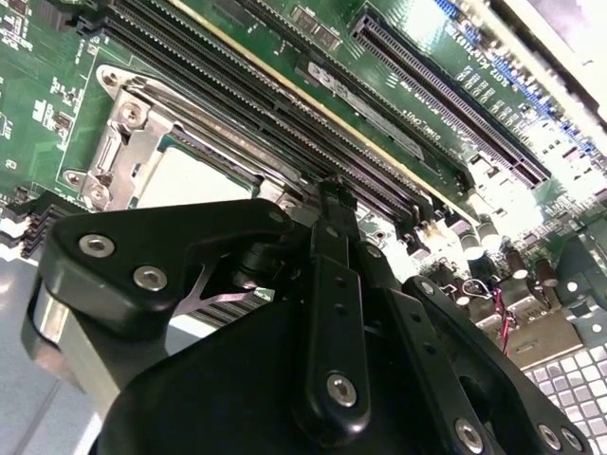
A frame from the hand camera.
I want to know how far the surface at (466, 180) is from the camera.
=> In this image, the depth of the surface at (466, 180) is roughly 13.7 centimeters.
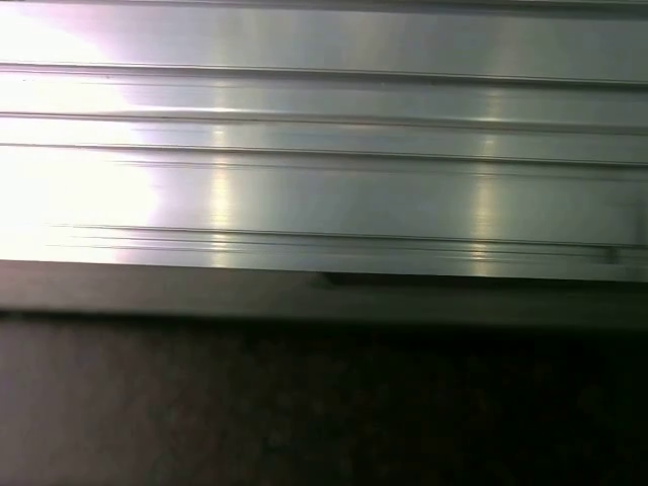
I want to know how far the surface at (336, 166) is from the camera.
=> In this image, the depth of the surface at (336, 166) is roughly 19.7 centimeters.
